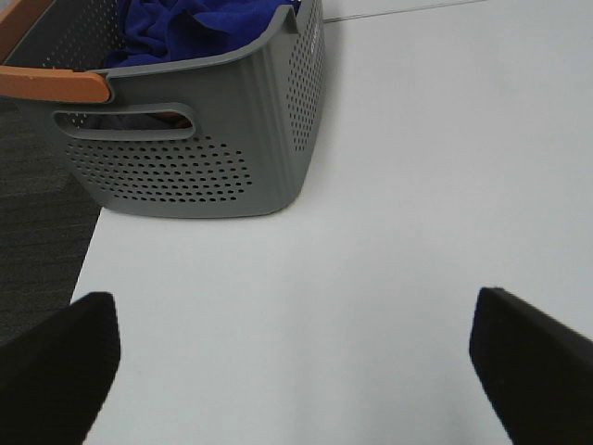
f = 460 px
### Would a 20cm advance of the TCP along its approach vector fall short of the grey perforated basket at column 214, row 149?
yes

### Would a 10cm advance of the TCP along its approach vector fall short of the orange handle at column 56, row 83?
yes

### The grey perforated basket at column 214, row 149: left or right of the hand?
Relative to my fingers, the grey perforated basket at column 214, row 149 is on my left.

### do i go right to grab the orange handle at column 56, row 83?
no

